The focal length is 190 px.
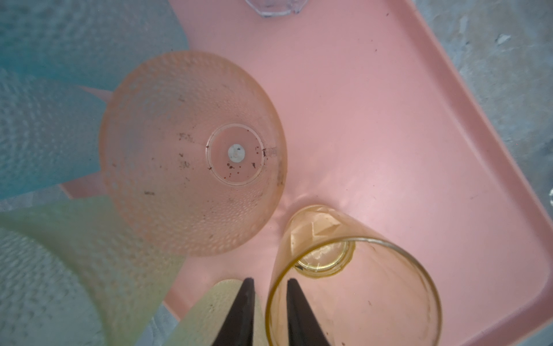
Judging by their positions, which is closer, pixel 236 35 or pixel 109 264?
pixel 109 264

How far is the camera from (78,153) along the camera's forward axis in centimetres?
11.8

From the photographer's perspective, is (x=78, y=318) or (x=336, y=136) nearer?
(x=78, y=318)

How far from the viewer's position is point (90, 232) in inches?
2.82

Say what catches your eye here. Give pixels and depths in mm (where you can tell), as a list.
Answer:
- pink tray (389, 120): 144 mm
- orange glass (359, 299)

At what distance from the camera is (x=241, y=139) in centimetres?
15.0

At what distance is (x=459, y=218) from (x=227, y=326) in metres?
0.184

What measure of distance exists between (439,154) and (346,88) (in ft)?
0.274

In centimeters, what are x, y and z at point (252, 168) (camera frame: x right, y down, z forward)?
(-1.6, -0.6, 15.3)

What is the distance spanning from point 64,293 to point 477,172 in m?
0.240

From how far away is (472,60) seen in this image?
139mm

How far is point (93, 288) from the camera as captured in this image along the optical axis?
0.064 meters

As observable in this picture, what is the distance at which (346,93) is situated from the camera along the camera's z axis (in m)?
0.143

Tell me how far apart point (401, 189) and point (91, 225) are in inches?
7.32

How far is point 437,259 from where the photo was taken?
0.157 m

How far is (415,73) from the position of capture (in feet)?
0.455

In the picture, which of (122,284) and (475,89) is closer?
(122,284)

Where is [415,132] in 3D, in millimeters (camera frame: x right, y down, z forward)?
(107, -31, 144)
